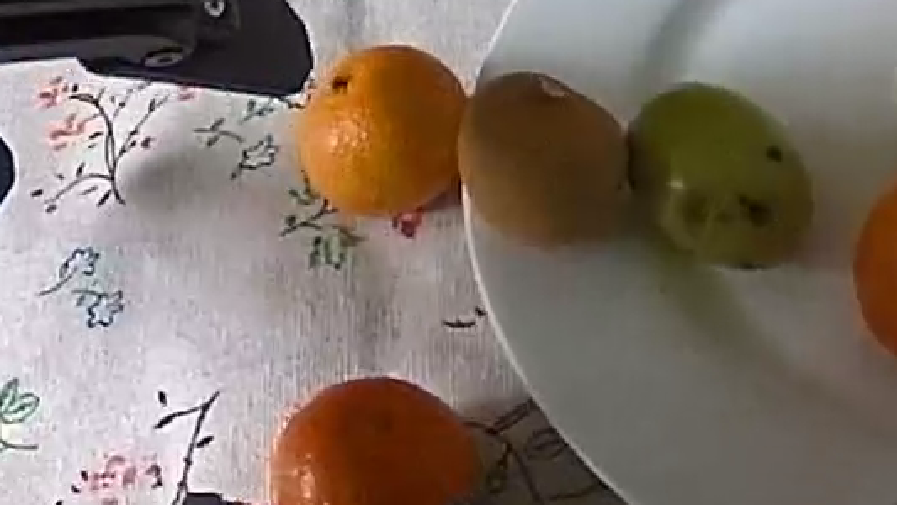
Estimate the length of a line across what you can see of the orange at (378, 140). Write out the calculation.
Actual size ≈ 3.3 cm
Endpoints: (375, 217), (383, 46)
Size in the image = √((383 - 375)² + (217 - 46)²) = 171 px
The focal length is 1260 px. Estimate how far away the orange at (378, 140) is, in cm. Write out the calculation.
Depth = focal length × actual size / size in the image = 1260 × 3.3 / 171 = 24.3 cm
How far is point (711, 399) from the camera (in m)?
0.188
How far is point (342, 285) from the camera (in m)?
0.243
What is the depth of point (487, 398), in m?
0.216
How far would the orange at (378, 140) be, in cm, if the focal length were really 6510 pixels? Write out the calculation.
Depth = focal length × actual size / size in the image = 6510 × 3.3 / 171 = 125.6 cm
